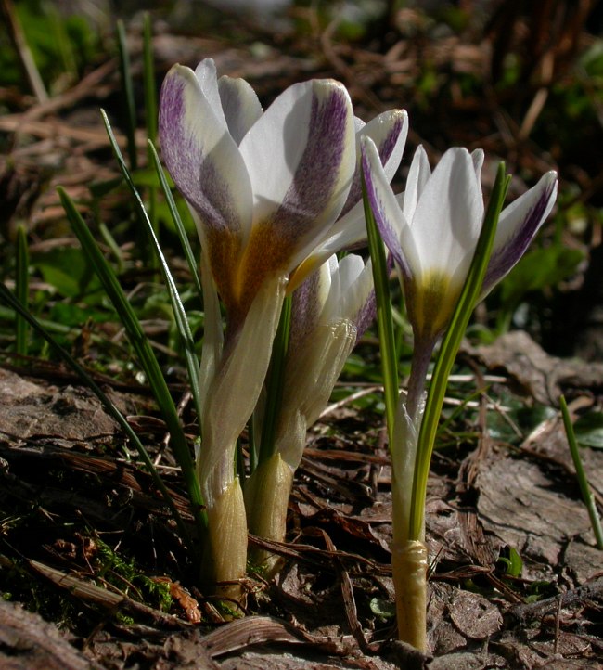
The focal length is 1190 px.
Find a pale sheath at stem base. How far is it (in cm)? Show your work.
Location: (226, 543)
Opposite edges: (224, 597), (236, 477)
Span in pixels = √((236 − 224)² + (597 − 477)²) = 121 px
Physical span ≈ 2.3 cm
Distance from the camera = focal length × physical span ÷ span in pixels = 1190 × 2.3 ÷ 121 = 22.6 cm
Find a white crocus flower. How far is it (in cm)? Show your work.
Location: (256, 238)
Opposite edges: (208, 579), (282, 93)
Span in pixels = √((282 − 208)² + (579 − 93)²) = 492 px
Physical span ≈ 9.1 cm
Distance from the camera = focal length × physical span ÷ span in pixels = 1190 × 9.1 ÷ 492 = 22.0 cm
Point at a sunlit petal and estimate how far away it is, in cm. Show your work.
Location: (202, 154)
Opposite edges: (169, 72), (236, 232)
Span in pixels = √((236 − 169)² + (232 − 72)²) = 173 px
Physical span ≈ 3.1 cm
Distance from the camera = focal length × physical span ÷ span in pixels = 1190 × 3.1 ÷ 173 = 21.3 cm
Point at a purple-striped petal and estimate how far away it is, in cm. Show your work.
Location: (301, 161)
Opposite edges: (298, 262), (316, 80)
Span in pixels = √((316 − 298)² + (262 − 80)²) = 183 px
Physical span ≈ 3.3 cm
Distance from the camera = focal length × physical span ÷ span in pixels = 1190 × 3.3 ÷ 183 = 21.5 cm
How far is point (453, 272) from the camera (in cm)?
22.7
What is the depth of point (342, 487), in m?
0.29
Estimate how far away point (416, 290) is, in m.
0.23
